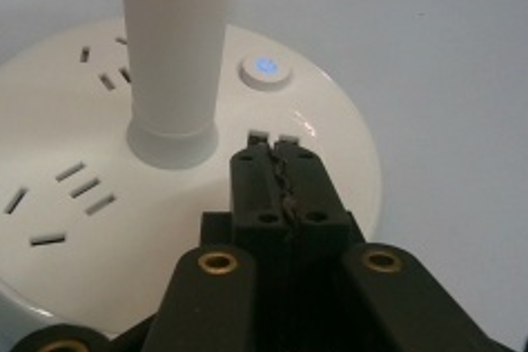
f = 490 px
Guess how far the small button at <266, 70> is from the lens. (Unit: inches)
about 5.9 in
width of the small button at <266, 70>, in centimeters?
about 1.6 cm
